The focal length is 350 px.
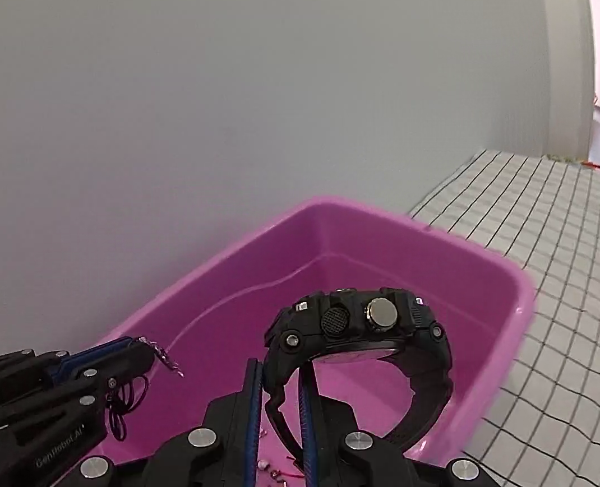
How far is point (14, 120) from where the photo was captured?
0.659 ft

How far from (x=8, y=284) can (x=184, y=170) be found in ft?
0.68

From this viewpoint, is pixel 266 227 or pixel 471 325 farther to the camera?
pixel 266 227

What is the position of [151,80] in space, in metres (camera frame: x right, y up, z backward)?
(-0.134, 0.158, -0.276)

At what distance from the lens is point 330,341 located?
3.80 inches

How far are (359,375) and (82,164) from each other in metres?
0.38

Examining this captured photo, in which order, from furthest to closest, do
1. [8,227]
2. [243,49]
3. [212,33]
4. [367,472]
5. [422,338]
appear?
[243,49]
[212,33]
[8,227]
[422,338]
[367,472]

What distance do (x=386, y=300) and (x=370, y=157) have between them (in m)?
0.46

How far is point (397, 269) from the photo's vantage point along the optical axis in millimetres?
340

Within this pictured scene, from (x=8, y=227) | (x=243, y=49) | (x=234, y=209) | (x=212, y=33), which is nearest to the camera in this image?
(x=8, y=227)

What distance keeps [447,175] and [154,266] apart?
0.65 metres

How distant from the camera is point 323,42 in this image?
1.279ft

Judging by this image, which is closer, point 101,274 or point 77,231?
point 77,231

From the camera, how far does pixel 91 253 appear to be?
286mm

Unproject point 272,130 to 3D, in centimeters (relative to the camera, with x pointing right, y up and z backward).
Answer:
(-3.0, 13.3, -38.7)

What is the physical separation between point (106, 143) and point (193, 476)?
0.967 feet

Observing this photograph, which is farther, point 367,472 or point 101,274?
point 101,274

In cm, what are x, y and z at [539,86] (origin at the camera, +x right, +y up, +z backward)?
(110.1, 77.3, -118.9)

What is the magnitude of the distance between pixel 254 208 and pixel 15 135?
27.4cm

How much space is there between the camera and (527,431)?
0.28 m

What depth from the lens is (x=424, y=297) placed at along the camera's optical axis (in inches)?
12.70

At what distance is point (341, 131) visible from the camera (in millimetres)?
461

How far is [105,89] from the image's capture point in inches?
9.84
